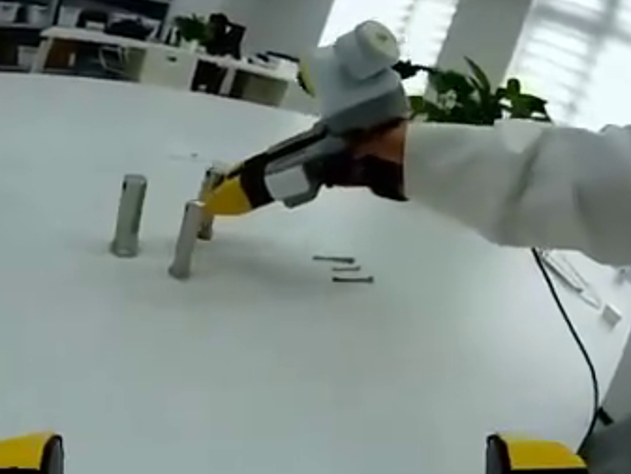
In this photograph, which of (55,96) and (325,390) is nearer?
(325,390)

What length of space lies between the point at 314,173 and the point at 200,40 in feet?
10.881

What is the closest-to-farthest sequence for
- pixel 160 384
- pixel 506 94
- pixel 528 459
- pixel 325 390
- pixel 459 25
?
pixel 528 459
pixel 160 384
pixel 325 390
pixel 506 94
pixel 459 25

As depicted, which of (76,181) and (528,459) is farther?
(76,181)

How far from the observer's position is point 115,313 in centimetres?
23.6

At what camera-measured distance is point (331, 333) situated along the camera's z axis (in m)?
0.309

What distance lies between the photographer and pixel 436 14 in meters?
2.937

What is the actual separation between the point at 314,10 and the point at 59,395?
489.1 centimetres

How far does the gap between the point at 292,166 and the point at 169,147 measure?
0.349 m

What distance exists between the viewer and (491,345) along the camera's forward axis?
1.297 ft

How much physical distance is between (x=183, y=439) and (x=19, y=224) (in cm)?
23.6

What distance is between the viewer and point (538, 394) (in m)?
0.343

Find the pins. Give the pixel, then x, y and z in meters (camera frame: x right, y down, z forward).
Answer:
(126, 215), at (-0.144, -0.018, 0.281)

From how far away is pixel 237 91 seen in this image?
3791 millimetres

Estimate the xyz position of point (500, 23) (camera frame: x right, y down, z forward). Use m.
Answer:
(1.410, -1.587, 2.420)

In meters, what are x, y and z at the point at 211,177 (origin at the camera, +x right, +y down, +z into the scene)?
(-0.087, -0.051, 0.327)

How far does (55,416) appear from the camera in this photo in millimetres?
153

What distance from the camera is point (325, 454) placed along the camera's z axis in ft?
0.672
